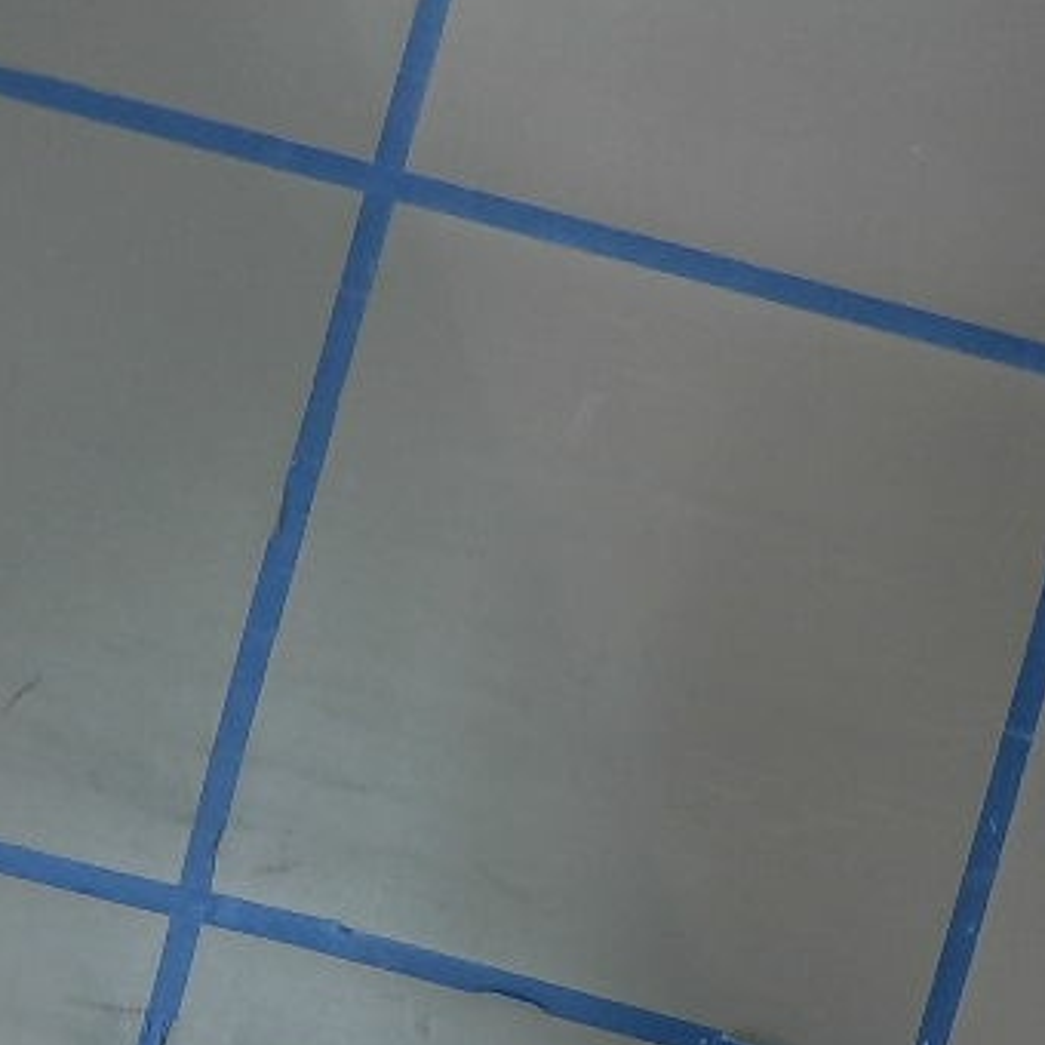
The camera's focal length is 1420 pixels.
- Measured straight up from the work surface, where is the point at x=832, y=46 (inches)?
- 0.0 inches
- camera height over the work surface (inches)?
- 18.0 inches
